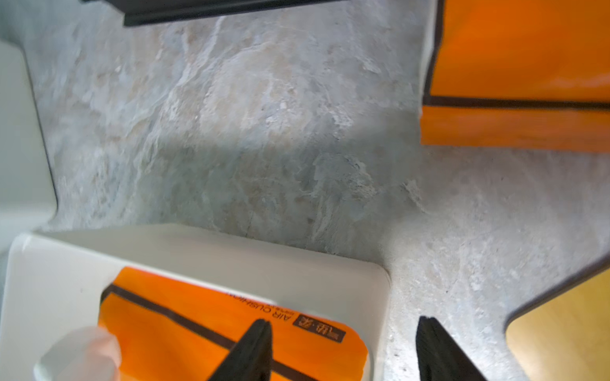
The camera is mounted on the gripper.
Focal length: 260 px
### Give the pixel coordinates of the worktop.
242,112

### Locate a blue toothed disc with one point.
I can't answer that: there isn't a blue toothed disc in the photo.

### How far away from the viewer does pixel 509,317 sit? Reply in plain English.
It's roughly 15.0 cm from the lens.

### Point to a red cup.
I don't see any red cup in this image.

